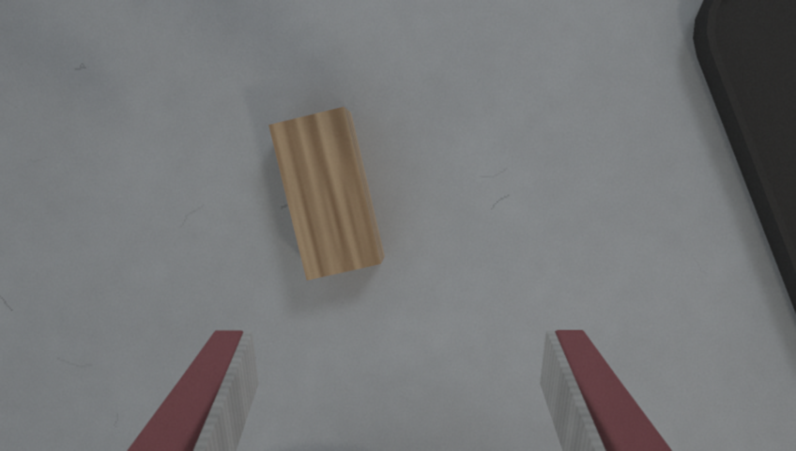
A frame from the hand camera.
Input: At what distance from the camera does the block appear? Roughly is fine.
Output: It's roughly 20cm from the lens.
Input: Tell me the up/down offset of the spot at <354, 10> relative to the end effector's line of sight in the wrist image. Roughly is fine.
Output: It's 6cm up.
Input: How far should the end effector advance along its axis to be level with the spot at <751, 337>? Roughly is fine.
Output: 7cm.
